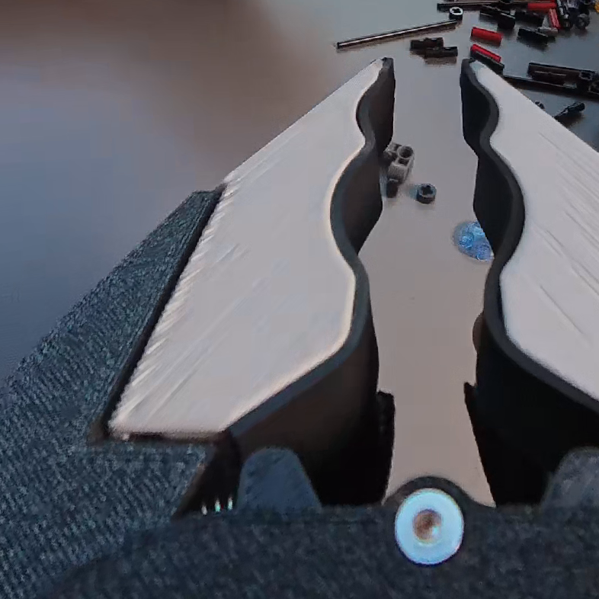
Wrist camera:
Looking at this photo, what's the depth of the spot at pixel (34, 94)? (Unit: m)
Looks like 0.268 m.
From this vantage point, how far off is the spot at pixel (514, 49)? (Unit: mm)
I'd estimate 273 mm.
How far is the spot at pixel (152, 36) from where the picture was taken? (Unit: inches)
11.2 in or so.
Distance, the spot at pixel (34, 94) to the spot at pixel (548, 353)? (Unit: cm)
~25.6 cm
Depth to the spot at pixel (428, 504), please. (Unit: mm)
It's about 61 mm away.
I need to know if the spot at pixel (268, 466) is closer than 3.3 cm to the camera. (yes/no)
No.
